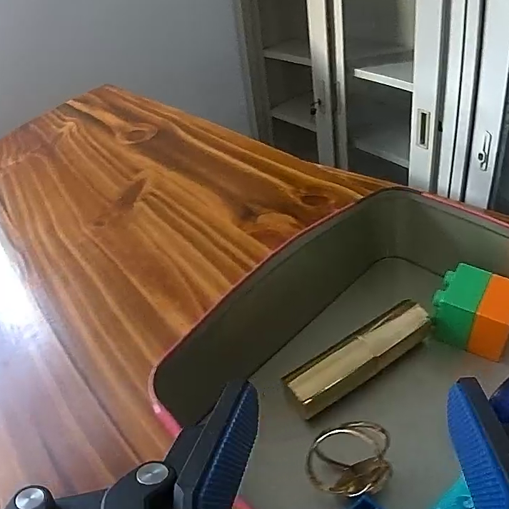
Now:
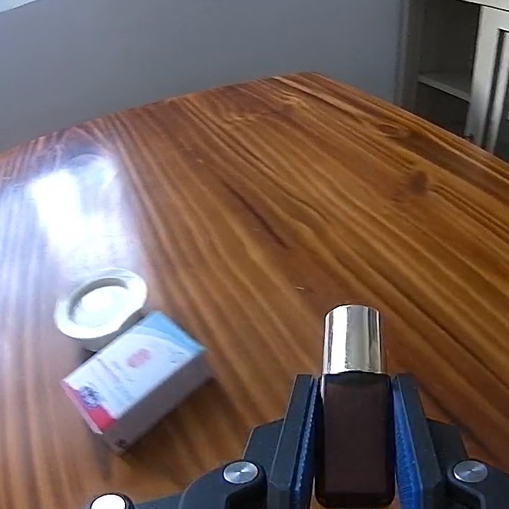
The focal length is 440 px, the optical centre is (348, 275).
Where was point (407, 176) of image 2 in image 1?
[123, 190]
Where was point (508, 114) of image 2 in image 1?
[353, 70]
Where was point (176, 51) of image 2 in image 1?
[9, 90]
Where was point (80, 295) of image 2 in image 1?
out of view
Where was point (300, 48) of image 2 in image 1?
[132, 54]
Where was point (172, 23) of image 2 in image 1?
[0, 63]
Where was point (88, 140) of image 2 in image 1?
out of view
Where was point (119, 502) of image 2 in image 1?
on the gripper
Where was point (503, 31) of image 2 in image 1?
out of view
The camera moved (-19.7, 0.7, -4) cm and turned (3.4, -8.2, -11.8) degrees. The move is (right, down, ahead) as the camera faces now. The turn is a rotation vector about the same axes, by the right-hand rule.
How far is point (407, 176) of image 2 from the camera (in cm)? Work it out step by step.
Same point in image 1: (123, 190)
Lens distortion: too large to triangulate
Depth ≈ 43.7 cm
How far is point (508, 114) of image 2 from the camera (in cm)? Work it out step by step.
Same point in image 1: (353, 70)
Lens distortion: too large to triangulate
Depth ≈ 122.5 cm
